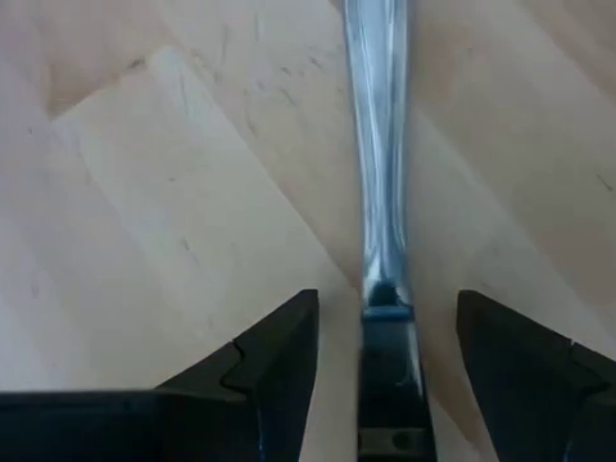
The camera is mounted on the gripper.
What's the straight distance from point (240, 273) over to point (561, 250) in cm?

8.3 cm

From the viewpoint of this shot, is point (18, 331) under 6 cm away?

no

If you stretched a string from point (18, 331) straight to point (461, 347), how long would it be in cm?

11.5 cm

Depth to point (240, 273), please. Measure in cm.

11.1 cm

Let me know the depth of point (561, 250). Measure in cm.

10.0 cm

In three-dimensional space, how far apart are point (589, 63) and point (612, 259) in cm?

5.4 cm

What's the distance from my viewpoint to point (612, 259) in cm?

9.7 cm

